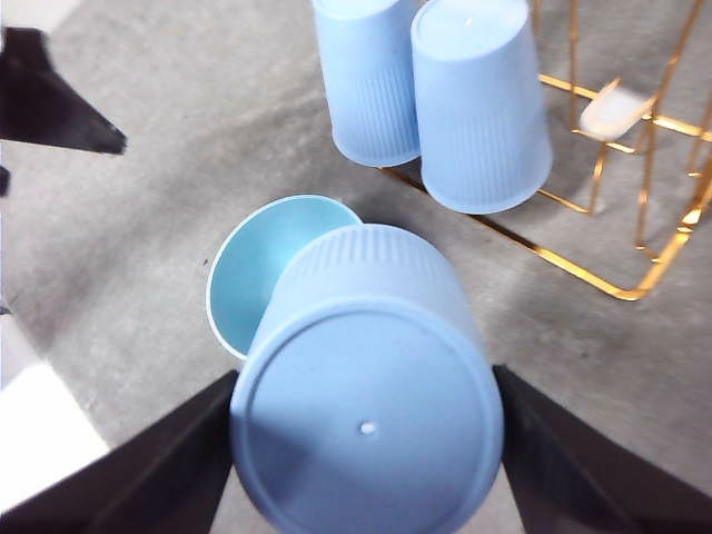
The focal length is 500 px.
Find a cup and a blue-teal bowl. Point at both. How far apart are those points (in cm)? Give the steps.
Cup: pixel (368, 391), depth ≈ 9.8 cm
Blue-teal bowl: pixel (261, 274), depth ≈ 36.9 cm
Offset in the image plane ≈ 7.9 cm
Depth offset = 36.9 - 9.8 = 27.1 cm
Distance = sqrt(offset in the image plane^2 + depth offset^2) = sqrt(7.9^2 + 27.1^2) = 28.2 cm
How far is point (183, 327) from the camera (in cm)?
40.6
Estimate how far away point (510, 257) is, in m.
0.338
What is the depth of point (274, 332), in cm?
9.7
